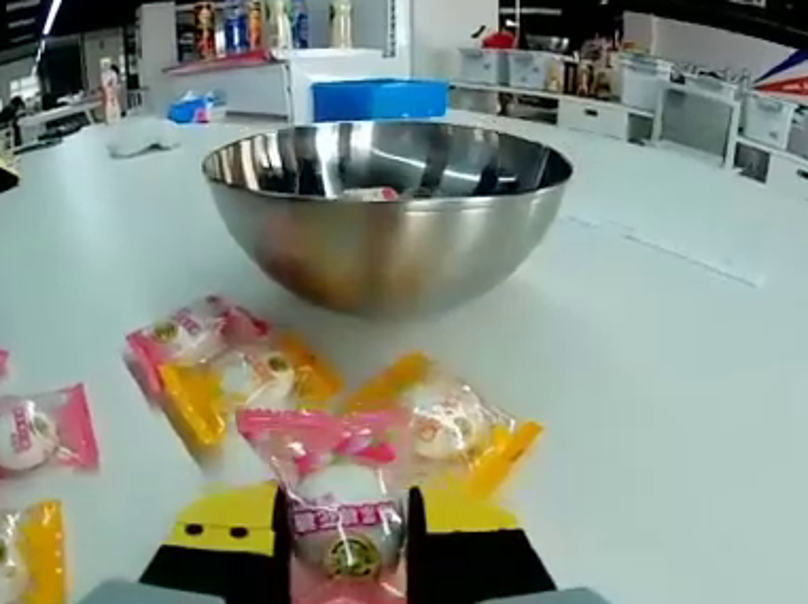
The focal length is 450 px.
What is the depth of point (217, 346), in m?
0.202
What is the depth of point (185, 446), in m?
0.167
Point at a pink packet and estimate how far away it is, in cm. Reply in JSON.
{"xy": [20, 433], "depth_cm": 14.1}
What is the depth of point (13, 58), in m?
4.784
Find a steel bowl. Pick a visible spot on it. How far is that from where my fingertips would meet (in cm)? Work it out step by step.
Where the fingertips would meet: pixel (385, 453), depth ≈ 12.8 cm
Steel bowl: pixel (297, 210), depth ≈ 16.4 cm
Ahead = object depth - fingertip depth = 16.4 - 12.8 = 3.6 cm
Right of the fingertips ≈ -3.0 cm
Down from the fingertips ≈ -7.8 cm
Distance = sqrt(ahead^2 + right^2 + down^2) = sqrt(3.6^2 + (-3.0)^2 + (-7.8)^2) = 9.1 cm
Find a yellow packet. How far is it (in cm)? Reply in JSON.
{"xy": [467, 439], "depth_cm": 15.0}
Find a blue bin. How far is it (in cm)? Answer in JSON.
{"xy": [367, 98], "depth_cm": 85.0}
